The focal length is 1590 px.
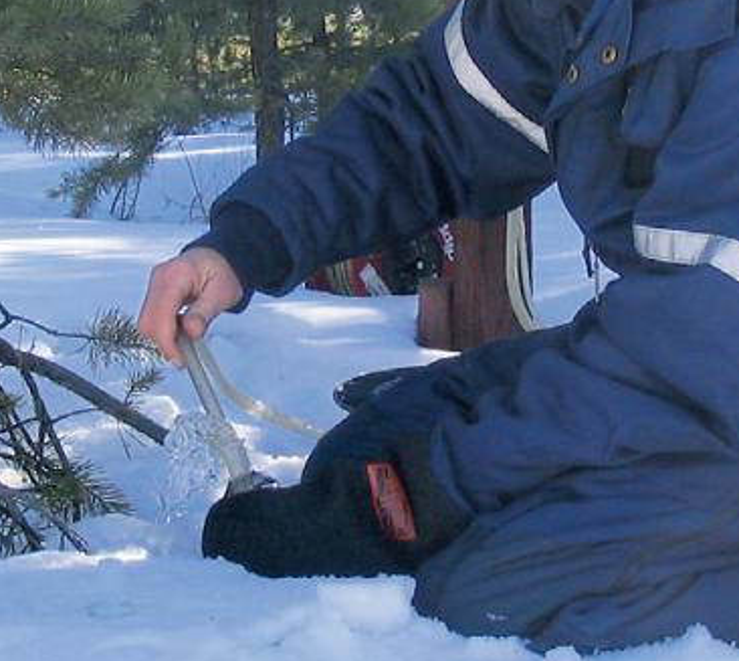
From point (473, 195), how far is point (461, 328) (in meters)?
2.78

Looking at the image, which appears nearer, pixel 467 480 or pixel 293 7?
pixel 467 480

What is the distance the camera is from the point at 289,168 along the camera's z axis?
2.62 metres

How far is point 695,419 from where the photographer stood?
202 cm

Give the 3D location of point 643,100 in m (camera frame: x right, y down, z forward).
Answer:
(0.37, -0.31, 2.12)

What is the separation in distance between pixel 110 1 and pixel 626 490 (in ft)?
5.10

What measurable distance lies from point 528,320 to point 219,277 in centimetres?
141

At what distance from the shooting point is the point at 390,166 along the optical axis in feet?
8.85

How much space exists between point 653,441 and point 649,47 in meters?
0.51

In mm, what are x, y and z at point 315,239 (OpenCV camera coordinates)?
(-88, -149, 2601)

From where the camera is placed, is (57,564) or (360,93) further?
(360,93)

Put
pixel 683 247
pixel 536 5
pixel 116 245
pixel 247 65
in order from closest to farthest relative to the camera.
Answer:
pixel 683 247, pixel 536 5, pixel 116 245, pixel 247 65

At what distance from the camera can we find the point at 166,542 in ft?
8.93

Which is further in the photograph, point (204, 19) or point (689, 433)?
point (204, 19)

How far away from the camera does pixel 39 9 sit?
2.95 m

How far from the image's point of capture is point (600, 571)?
2103 millimetres

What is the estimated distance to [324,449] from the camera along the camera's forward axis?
2600 mm

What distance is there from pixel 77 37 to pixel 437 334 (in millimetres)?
2774

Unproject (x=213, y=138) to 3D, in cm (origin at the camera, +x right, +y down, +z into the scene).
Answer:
(-203, -248, 2040)

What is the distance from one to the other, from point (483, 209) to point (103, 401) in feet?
2.78

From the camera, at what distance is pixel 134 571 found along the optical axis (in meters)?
2.19

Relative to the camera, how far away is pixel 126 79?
9.98ft

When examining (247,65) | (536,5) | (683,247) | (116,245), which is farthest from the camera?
(247,65)
